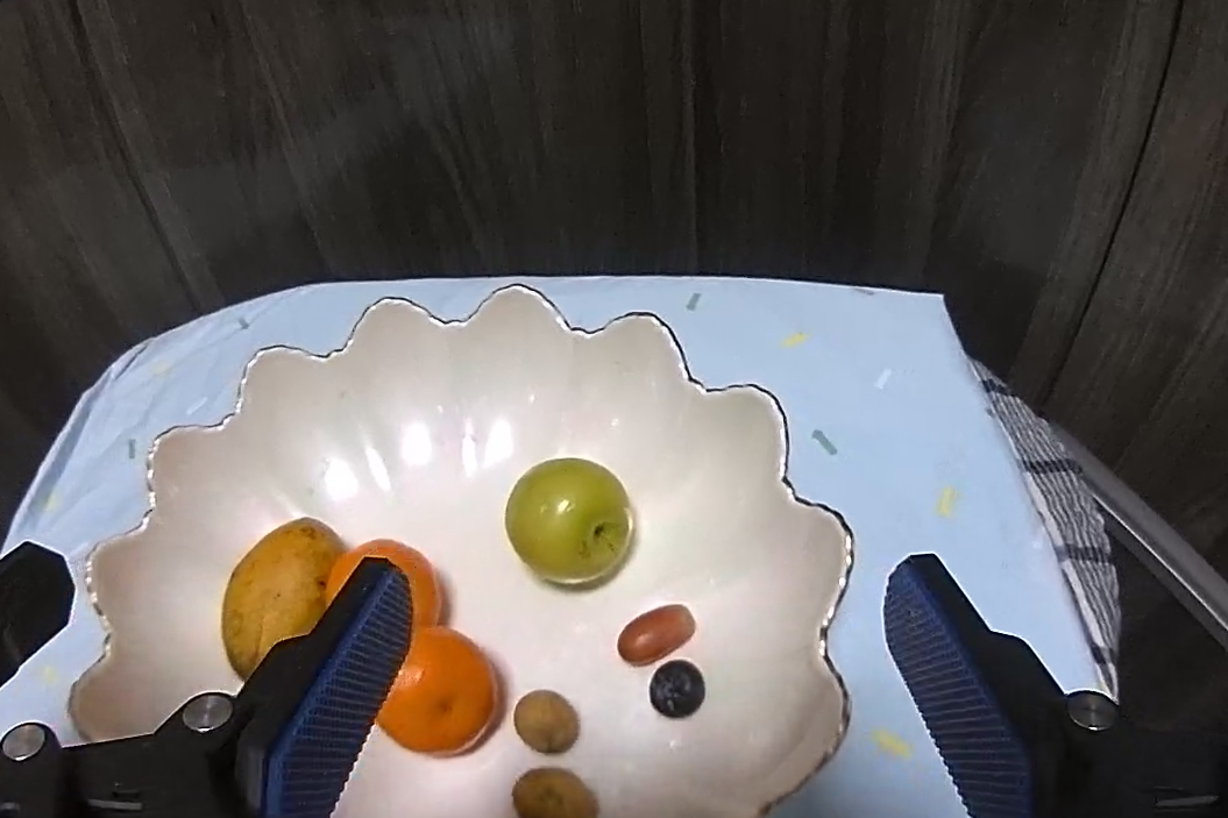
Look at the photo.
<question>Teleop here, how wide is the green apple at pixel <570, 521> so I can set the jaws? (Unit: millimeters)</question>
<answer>Around 47 mm.</answer>
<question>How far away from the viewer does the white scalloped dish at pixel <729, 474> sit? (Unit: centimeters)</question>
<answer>Around 27.0 cm.</answer>
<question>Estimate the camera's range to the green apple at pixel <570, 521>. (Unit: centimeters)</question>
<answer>Around 25.7 cm.</answer>
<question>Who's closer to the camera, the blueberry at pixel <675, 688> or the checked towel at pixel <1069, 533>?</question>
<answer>The blueberry.</answer>
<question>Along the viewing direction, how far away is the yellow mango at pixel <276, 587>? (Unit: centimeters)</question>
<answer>Around 24.2 cm.</answer>
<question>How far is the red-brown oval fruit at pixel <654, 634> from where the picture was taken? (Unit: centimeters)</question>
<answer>Around 25.1 cm.</answer>
